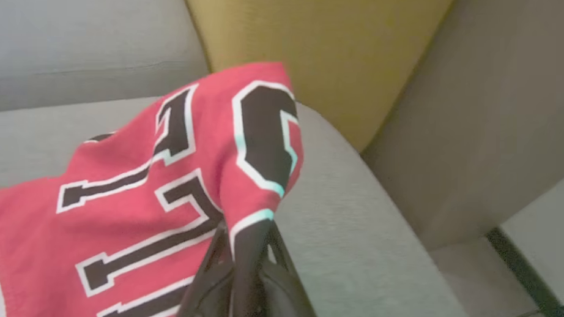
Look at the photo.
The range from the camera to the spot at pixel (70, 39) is 40 cm.
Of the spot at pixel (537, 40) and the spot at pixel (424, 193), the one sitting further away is the spot at pixel (424, 193).
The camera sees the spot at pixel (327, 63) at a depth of 44 cm.
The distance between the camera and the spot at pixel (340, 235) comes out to 23 cm.
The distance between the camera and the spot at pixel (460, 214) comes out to 57 cm.
